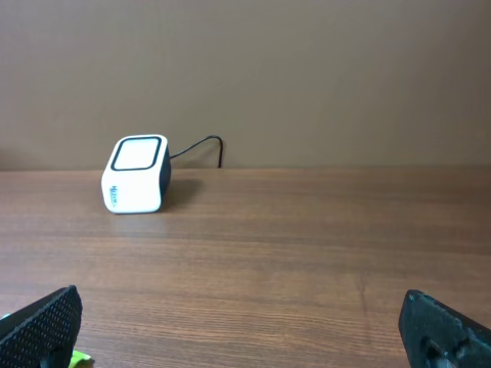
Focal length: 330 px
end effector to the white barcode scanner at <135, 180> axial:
0.370 metres
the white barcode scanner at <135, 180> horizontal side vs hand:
left
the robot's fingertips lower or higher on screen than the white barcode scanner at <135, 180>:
lower
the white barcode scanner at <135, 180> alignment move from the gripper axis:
left 0.156 metres / down 0.127 metres
